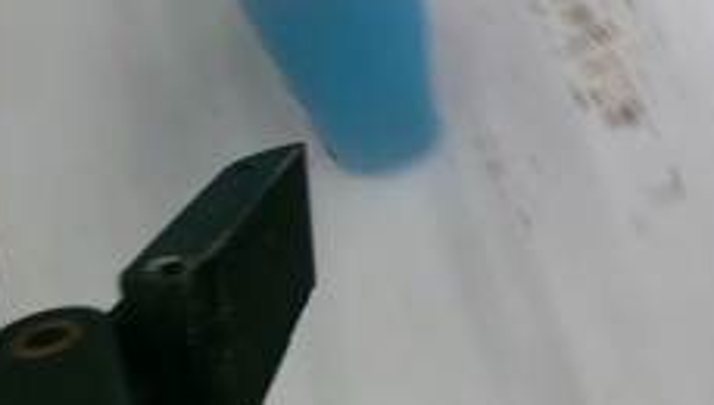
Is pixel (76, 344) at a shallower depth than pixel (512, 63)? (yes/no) yes
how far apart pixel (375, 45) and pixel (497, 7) about 0.112 metres
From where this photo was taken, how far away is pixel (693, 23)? about 0.247 metres
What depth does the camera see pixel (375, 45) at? about 0.172 metres
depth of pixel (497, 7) about 0.263 metres
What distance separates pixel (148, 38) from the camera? about 0.286 metres
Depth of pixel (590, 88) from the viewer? about 0.249 metres
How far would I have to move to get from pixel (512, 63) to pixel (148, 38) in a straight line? about 0.147 metres
